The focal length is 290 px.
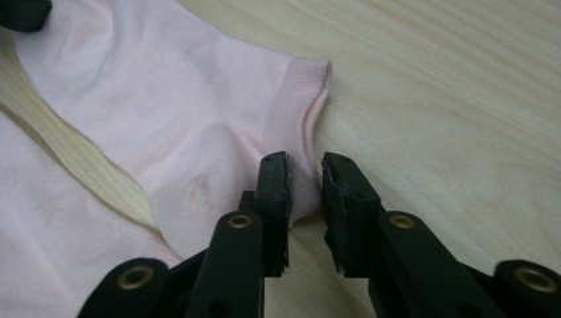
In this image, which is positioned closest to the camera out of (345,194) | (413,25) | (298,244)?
(345,194)

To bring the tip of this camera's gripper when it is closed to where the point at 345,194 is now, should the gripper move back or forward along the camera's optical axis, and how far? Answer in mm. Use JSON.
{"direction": "back", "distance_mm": 38}

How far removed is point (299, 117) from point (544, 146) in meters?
0.096

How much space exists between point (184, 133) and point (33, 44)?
0.386 ft

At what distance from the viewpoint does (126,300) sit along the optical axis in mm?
52

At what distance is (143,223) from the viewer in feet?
0.378

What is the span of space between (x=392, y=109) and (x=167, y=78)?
3.94 inches

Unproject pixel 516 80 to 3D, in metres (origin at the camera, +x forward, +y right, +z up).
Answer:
(0.119, 0.099, 0.033)

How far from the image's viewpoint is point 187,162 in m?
0.100

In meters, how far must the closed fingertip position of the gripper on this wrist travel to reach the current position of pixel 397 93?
0.055

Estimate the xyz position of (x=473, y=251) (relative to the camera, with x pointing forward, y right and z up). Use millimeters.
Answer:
(102, 69, -33)

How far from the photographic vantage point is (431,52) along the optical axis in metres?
0.127

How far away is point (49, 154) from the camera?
13.2 cm

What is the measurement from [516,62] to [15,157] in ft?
0.746

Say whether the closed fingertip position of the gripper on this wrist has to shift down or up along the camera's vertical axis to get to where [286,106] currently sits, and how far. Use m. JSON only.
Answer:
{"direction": "up", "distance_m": 0.025}

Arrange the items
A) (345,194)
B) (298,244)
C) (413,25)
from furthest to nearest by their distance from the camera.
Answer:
(413,25) → (298,244) → (345,194)

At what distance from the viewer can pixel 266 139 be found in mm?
100

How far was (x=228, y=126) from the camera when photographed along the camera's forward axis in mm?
103

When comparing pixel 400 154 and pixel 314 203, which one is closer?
pixel 314 203

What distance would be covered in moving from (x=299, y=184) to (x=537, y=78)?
112 mm

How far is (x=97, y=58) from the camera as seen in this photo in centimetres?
14.1

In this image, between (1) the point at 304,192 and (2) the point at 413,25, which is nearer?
(1) the point at 304,192

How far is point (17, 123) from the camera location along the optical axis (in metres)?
0.139

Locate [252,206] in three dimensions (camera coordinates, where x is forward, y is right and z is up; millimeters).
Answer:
(80, -8, -13)

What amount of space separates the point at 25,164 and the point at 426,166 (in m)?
0.175

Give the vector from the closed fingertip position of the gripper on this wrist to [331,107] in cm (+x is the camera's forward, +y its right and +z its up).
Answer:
(0.8, 1.3, 2.8)
